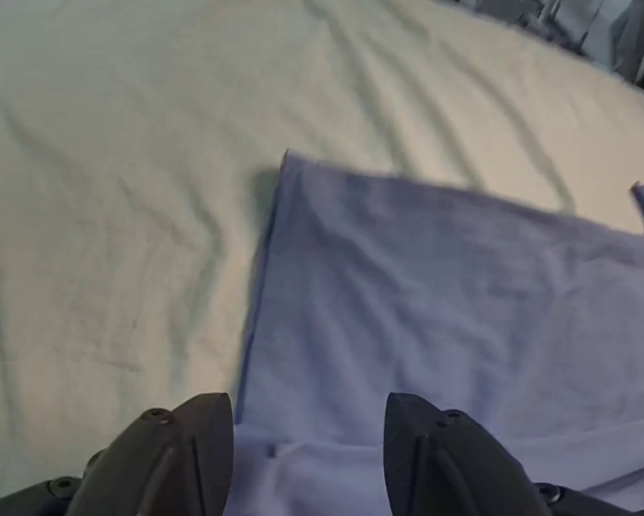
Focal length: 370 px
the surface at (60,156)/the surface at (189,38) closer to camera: surface at (60,156)
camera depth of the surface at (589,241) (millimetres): 296
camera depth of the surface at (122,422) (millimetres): 159
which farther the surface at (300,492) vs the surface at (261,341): surface at (261,341)
